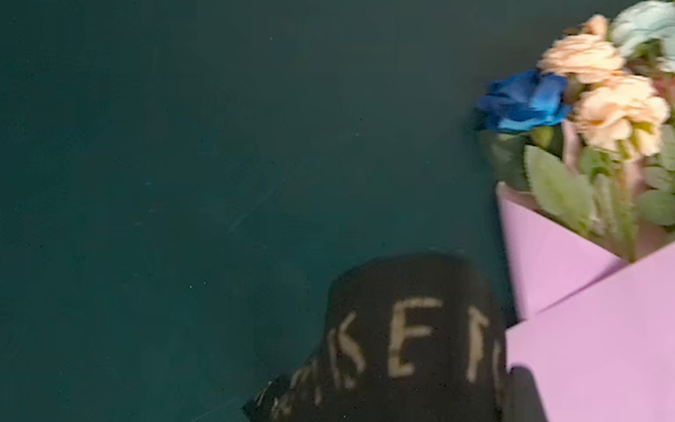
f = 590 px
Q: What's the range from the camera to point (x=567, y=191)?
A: Along the camera's viewing axis, point (x=567, y=191) is 0.437 m out.
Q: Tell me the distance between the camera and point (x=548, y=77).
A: The camera depth at point (x=548, y=77) is 0.440 m.
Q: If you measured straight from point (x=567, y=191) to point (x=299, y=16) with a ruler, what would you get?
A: Point (x=567, y=191) and point (x=299, y=16) are 0.259 m apart.
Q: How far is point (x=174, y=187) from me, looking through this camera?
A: The depth of point (x=174, y=187) is 0.460 m.
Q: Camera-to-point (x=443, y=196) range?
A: The distance between the lens and point (x=443, y=196) is 0.462 m.
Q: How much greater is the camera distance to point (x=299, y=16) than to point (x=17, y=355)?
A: In this image, point (x=299, y=16) is behind point (x=17, y=355) by roughly 0.069 m.
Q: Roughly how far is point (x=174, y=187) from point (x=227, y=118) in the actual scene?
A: Measured in 3D, the distance from point (x=174, y=187) to point (x=227, y=118) is 0.058 m.
